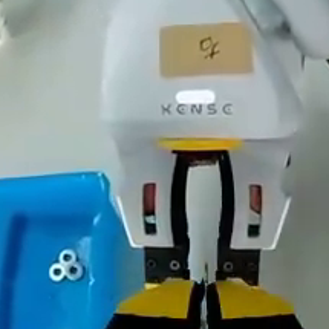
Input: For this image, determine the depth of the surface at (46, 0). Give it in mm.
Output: 632 mm
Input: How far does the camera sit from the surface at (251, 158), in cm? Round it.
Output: 15 cm
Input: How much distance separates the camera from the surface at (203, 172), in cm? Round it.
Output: 29 cm
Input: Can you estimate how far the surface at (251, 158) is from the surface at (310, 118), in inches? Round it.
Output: 8 in
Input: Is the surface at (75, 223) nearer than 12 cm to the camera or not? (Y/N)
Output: N
